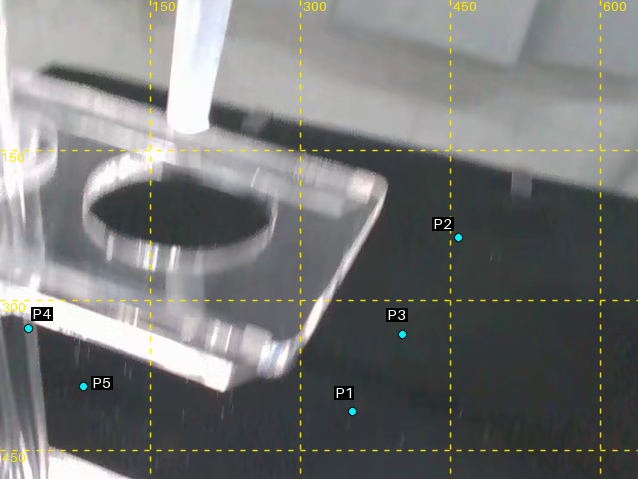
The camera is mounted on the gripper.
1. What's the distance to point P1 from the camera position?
approximately 377 mm
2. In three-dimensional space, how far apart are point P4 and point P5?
approximately 140 mm
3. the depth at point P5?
approximately 367 mm
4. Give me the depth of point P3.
approximately 433 mm
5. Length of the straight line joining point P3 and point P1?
approximately 73 mm
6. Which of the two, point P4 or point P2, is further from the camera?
point P2
